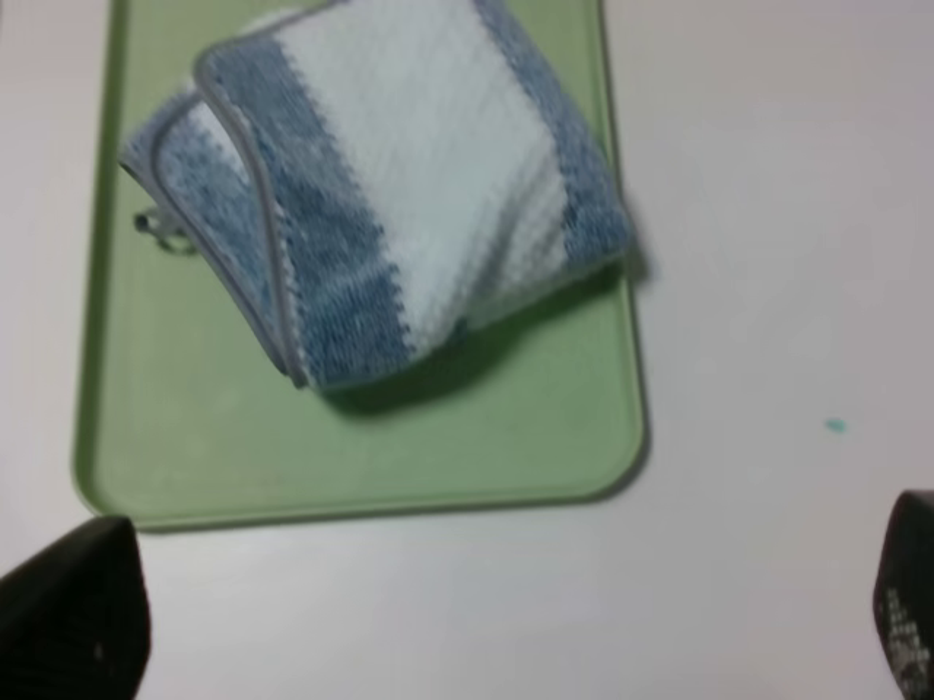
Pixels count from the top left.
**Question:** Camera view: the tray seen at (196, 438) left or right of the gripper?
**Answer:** left

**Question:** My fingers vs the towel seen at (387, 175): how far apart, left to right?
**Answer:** 4.1 cm left

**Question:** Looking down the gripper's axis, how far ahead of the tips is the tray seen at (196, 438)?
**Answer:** roughly 28.1 cm

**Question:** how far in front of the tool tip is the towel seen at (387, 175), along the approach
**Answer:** roughly 30.0 cm

